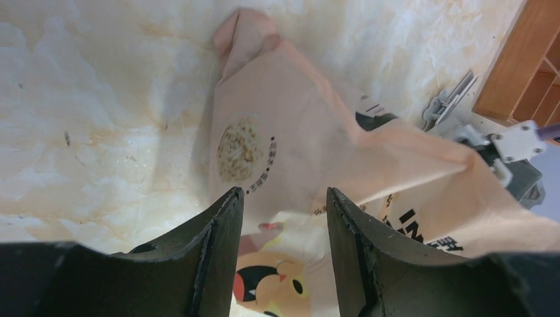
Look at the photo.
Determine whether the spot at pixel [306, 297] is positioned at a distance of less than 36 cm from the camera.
Yes
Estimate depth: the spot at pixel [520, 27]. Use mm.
Approx. 384 mm
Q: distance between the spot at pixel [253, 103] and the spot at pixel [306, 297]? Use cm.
Approx. 12.2 cm
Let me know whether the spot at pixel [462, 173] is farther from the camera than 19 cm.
No
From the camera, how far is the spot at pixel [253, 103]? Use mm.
Approx. 176 mm
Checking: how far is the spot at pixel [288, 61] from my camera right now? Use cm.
Approx. 17.3 cm
